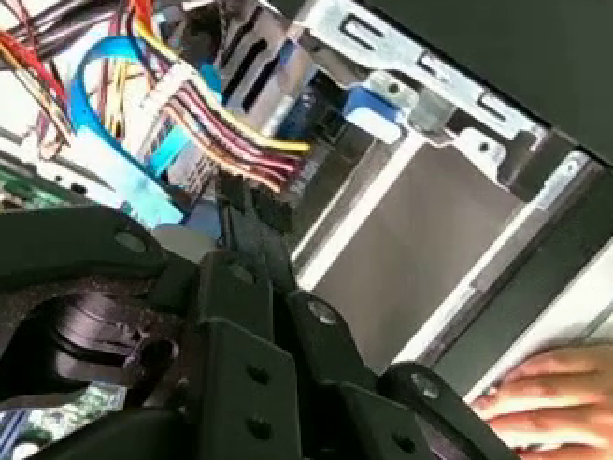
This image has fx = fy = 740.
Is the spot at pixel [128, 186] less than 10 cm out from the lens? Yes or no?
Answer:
no
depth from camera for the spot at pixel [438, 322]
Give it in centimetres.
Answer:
25 cm
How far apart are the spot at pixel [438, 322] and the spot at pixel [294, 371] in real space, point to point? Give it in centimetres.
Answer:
16 cm
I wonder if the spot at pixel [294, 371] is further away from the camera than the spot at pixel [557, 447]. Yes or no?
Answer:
no
